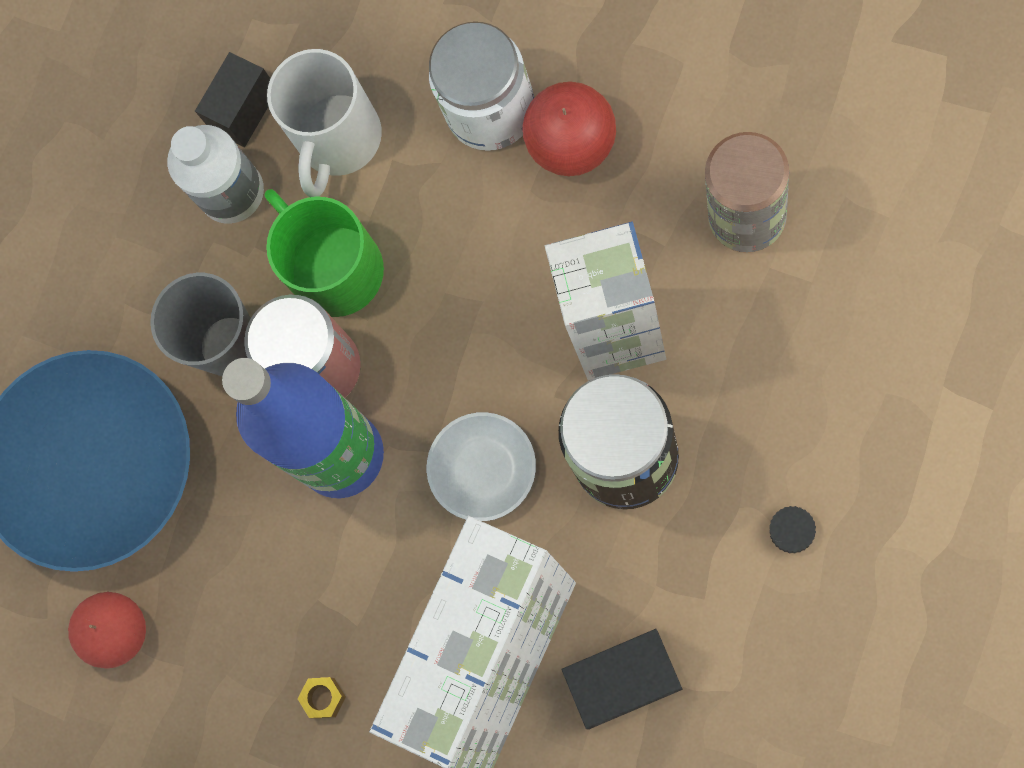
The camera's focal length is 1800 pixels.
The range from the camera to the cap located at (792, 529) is 146 centimetres.
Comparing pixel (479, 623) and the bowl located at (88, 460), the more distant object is the bowl located at (88, 460).
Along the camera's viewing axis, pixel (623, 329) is 139 centimetres out.
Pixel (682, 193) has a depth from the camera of 155 centimetres.
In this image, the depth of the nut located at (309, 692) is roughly 148 centimetres.
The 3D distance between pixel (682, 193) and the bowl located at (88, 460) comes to 56 centimetres.
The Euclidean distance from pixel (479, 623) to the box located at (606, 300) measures 26 centimetres.
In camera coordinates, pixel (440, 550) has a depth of 151 centimetres.
